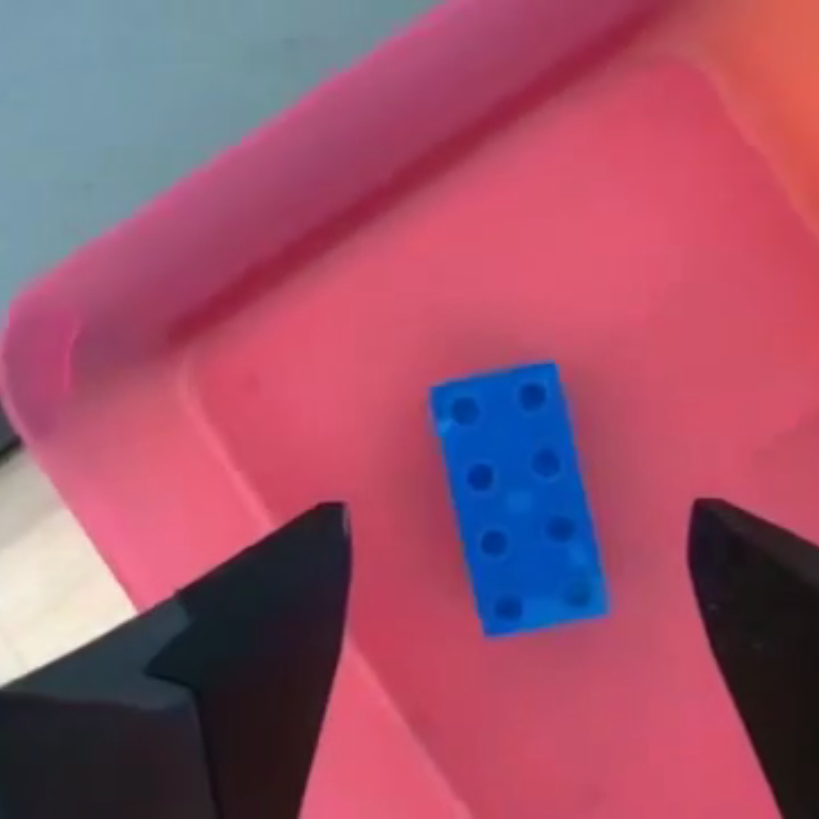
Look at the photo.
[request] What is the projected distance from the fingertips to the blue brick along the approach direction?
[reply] 59 mm
